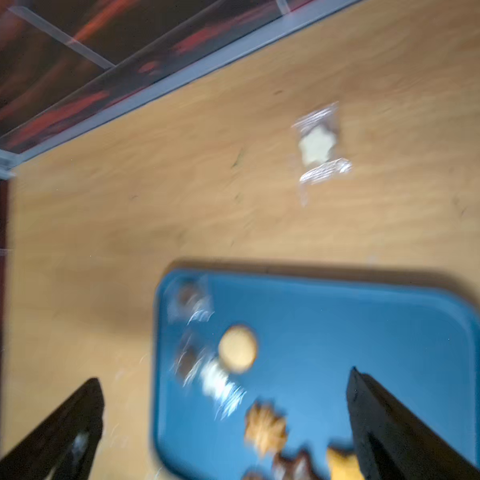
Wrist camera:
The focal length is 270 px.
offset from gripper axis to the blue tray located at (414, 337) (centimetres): right 14.5 and down 6.7
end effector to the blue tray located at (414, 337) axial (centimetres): 9.1
